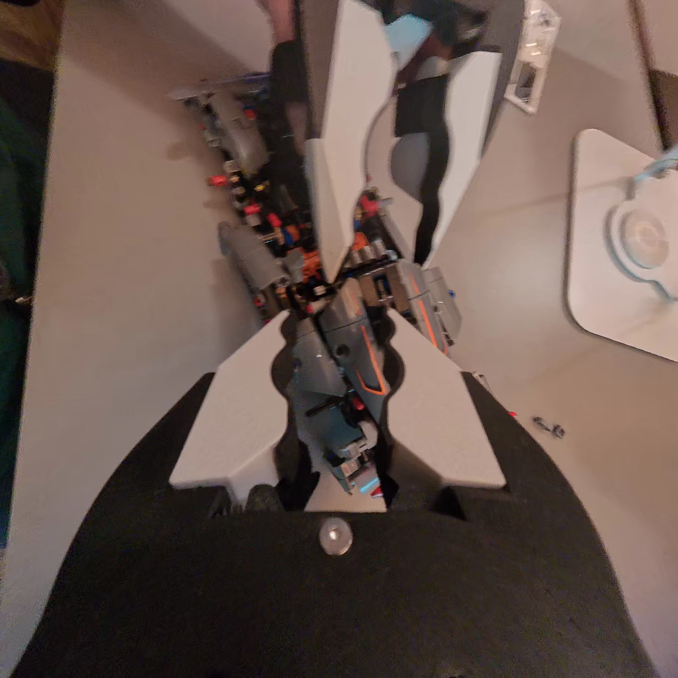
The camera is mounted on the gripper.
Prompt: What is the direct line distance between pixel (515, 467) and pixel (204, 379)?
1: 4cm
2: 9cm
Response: 2

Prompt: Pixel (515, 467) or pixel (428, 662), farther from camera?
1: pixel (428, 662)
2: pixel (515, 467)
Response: 2

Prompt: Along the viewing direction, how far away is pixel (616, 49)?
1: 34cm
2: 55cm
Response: 1

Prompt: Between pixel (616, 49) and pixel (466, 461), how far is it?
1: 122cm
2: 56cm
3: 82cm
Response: 2

